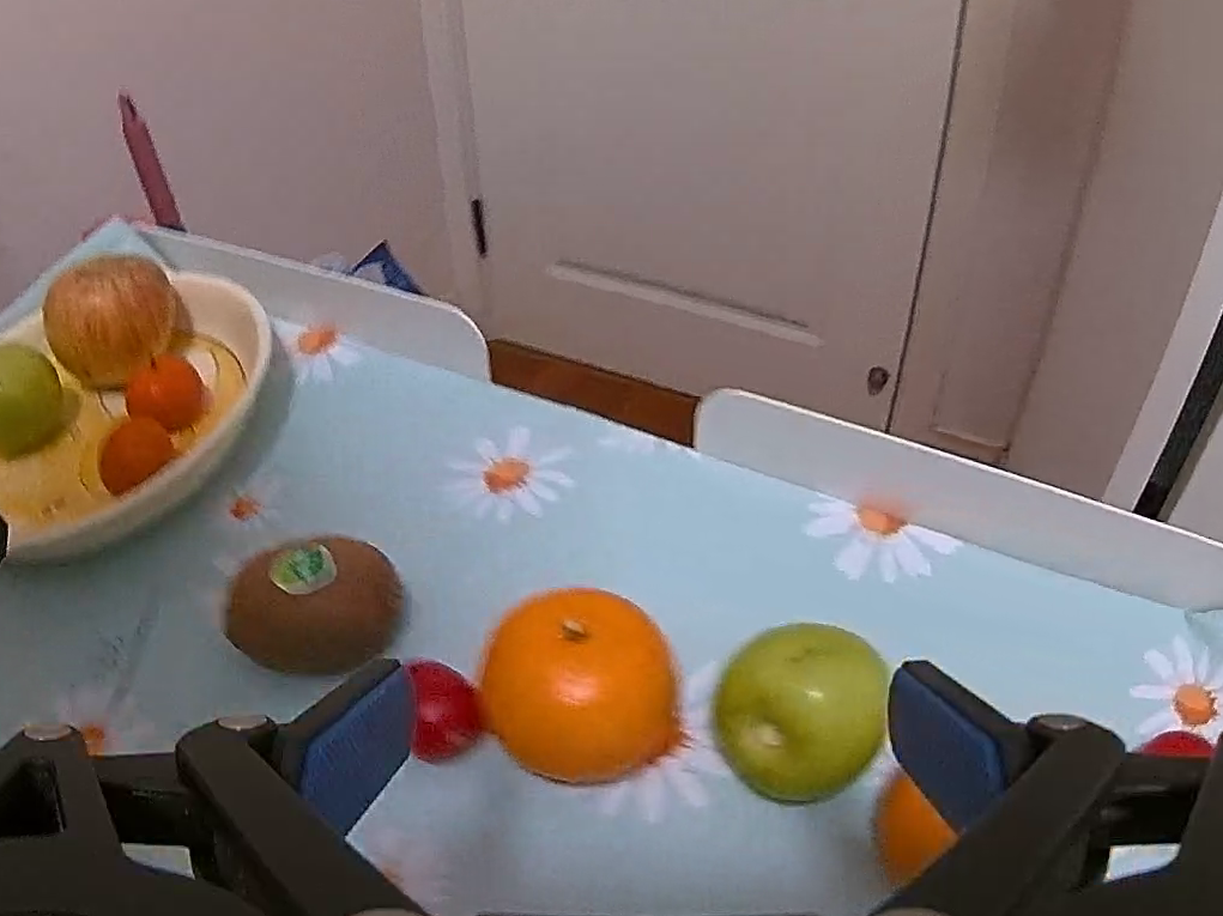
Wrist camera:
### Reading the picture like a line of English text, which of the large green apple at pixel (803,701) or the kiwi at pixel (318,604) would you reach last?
the large green apple

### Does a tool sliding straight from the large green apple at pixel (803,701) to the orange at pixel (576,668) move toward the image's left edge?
yes

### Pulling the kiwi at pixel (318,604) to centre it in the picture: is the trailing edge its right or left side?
left

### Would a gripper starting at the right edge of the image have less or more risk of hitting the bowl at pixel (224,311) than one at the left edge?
less

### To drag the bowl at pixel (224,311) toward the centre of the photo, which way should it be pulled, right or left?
right

